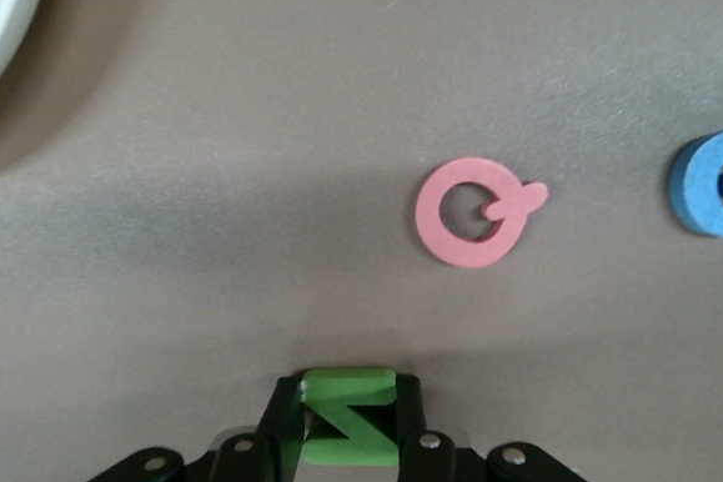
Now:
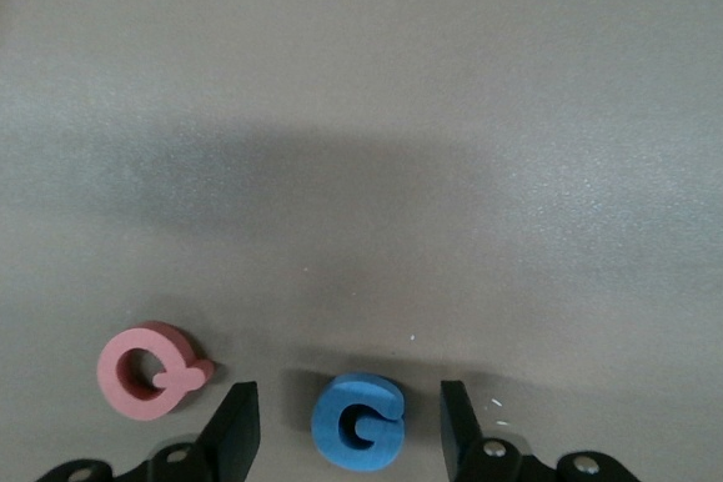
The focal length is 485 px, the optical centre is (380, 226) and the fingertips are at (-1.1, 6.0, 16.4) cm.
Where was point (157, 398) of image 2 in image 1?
[496, 235]
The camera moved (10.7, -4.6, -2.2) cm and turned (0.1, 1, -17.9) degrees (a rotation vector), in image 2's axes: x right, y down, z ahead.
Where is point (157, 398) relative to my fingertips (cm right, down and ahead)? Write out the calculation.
Match in image 1: (496, 235)
Lens distortion: small
With the camera's turn undone = (496, 235) rotated by (-0.1, -1, 17.9) degrees = (479, 270)
Shift in x = 479 − 157 = 322 px
Pixels from centre = 479 − 380 = 99 px
Depth = (focal length × move right − pixels from centre × move ahead) ÷ shift = (485 × 10.7 − 99 × (-2.2)) ÷ 322 = (5189.5 − (-217.8)) ÷ 322 = 5407.3 ÷ 322 = 16.8 cm
Right of the camera = (x − centre x) × depth ÷ focal length = (157 − 380) × 16.8 ÷ 485 = -7.7 cm
Down from the camera = (y − centre y) × depth ÷ focal length = (398 − 226) × 16.8 ÷ 485 = 6.0 cm
Offset = (right, down, depth) − fingertips = (-7.7, 6.0, 16.8) − (-1.1, 6.0, 16.4) = (-6.6, 0.0, 0.4) cm
Between the fingers? no
